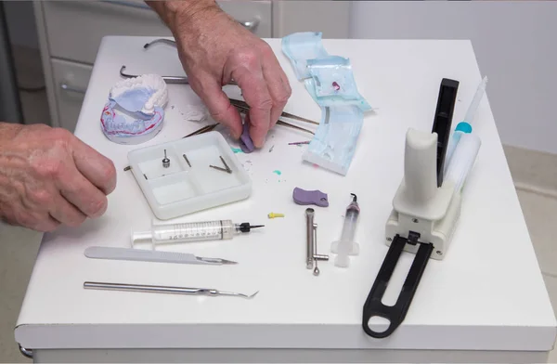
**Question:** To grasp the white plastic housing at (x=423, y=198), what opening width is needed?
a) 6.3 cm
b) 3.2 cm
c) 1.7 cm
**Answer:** a

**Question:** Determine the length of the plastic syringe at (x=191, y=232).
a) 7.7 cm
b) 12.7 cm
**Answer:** b

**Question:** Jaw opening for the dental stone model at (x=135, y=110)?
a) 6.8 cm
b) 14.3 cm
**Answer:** a

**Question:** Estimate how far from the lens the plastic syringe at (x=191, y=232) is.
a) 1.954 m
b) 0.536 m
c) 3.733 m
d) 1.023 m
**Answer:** d

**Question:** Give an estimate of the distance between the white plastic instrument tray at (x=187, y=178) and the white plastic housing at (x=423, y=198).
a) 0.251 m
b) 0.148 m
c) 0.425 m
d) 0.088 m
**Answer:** a

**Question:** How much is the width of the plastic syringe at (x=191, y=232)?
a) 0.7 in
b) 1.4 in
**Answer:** a

